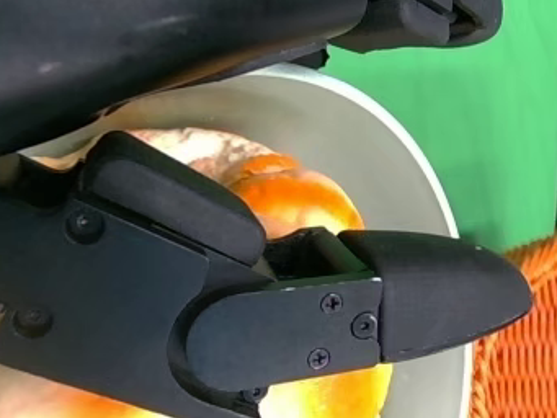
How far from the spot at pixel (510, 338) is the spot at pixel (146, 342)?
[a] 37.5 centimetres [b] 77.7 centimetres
a
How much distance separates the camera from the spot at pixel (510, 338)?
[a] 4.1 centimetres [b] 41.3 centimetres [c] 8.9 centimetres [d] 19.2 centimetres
b
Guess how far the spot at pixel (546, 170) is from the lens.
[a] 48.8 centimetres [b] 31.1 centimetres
a
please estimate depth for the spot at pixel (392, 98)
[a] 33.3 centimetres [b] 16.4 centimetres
a
